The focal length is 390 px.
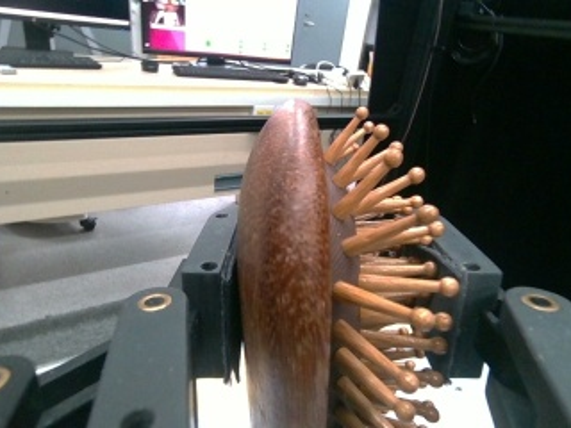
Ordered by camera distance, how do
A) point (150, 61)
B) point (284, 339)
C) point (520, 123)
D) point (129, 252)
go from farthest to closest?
point (129, 252) → point (150, 61) → point (520, 123) → point (284, 339)

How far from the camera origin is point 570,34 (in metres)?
0.938

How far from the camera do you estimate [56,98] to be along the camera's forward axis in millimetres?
1010

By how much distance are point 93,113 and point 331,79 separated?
3.072 ft

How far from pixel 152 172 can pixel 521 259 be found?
124.5 cm

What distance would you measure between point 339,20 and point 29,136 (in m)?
4.574

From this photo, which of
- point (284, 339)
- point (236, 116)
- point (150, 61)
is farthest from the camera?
point (150, 61)

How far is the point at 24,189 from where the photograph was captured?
1145 mm

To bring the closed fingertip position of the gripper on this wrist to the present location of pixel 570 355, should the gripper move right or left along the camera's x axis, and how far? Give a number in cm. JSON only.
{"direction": "right", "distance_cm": 3.4}

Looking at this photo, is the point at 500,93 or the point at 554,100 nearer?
the point at 554,100

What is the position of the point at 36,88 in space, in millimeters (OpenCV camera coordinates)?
(-652, -330, 1006)

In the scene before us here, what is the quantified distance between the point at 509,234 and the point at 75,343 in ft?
4.696

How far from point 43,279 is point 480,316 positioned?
166.8 centimetres

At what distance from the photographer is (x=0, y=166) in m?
1.085

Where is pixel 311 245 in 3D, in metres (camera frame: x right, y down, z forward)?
(0.004, 0.005, 0.067)

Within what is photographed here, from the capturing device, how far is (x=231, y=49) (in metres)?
1.541

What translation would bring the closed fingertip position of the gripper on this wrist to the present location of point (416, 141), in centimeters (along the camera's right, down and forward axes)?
(43.8, -25.4, 120.5)

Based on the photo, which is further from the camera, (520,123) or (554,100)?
(520,123)

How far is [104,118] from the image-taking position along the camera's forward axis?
0.884 metres

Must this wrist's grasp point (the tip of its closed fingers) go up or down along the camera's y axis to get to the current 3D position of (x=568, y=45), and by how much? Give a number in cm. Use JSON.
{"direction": "up", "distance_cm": 45.2}

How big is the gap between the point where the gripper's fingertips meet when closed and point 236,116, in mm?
974

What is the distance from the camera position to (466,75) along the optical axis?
1.257m

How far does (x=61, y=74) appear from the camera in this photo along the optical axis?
1.163 metres

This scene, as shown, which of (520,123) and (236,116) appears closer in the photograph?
(236,116)

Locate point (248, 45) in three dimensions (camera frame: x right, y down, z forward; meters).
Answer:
(-0.147, -0.683, 1.563)

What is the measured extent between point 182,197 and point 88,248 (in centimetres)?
54.8

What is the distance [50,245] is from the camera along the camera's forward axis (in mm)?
1620
